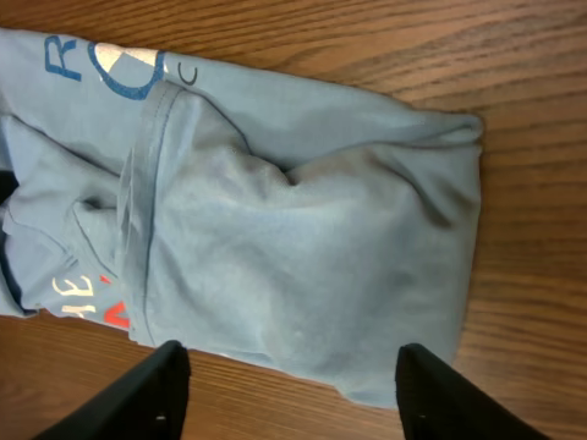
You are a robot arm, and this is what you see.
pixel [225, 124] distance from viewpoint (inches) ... 9
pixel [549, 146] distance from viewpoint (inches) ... 7
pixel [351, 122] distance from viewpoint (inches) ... 8
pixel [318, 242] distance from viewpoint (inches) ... 8
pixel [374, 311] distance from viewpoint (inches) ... 8
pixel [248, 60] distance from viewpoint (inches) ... 9
